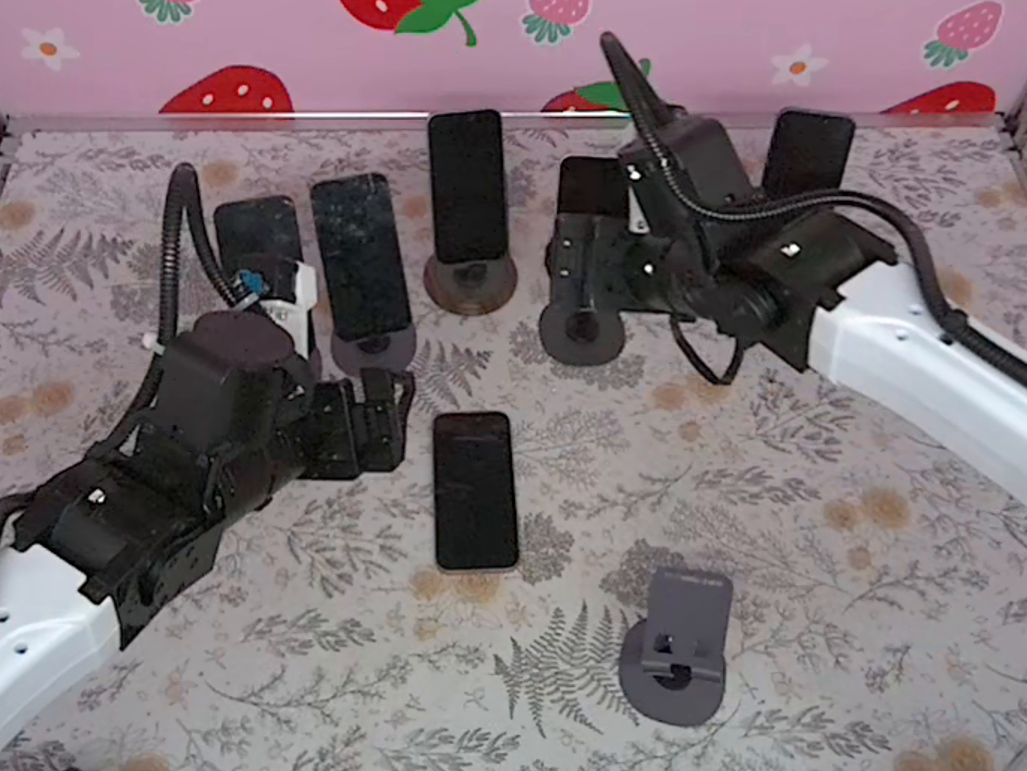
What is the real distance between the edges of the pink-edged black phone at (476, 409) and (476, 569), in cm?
14.1
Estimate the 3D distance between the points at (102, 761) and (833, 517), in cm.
62.0
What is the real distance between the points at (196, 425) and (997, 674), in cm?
67.8
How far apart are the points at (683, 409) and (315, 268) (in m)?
0.361
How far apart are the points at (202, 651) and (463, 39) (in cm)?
66.5
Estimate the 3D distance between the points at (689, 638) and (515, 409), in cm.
26.9
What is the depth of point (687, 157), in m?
0.629
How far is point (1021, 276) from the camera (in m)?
1.107
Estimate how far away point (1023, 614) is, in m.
0.885
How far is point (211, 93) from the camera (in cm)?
126.0
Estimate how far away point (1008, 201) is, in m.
1.176
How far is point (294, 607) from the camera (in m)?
0.891
